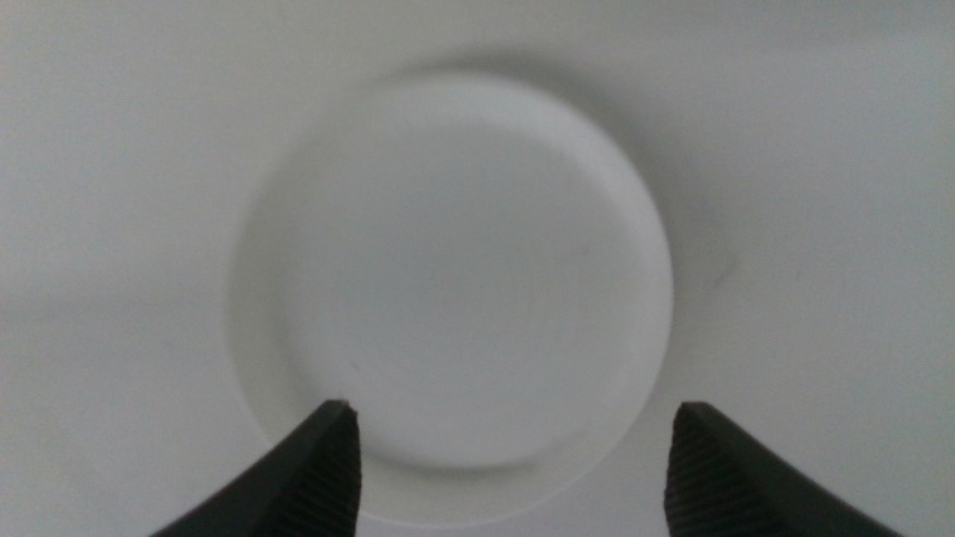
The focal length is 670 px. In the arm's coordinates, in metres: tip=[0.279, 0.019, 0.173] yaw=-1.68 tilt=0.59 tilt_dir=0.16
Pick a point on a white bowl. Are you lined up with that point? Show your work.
White bowl: pixel (449, 291)
Spot straight below the gripper: (560, 436)
Error right in the image ≈ -0.045 m
Error up in the image ≈ 0.059 m
Image right, in the arm's axes = (cos(yaw), sin(yaw)) = (cos(-1.68), sin(-1.68)) = (-0.109, -0.994)
Image up, in the arm's axes = (-sin(yaw), cos(yaw)) = (0.994, -0.109)
Move = error right * image right + error up * image up = -0.045 * (-0.109, -0.994) + 0.059 * (0.994, -0.109) = (0.064, 0.038) m
New position = tip + move = (0.279, 0.019) + (0.064, 0.038) = (0.343, 0.057) m
Distance to move = sqrt(0.064^2 + 0.038^2) = 0.074 m
Lined up (within 0.02 m)? 0.074 >= 0.02, so no
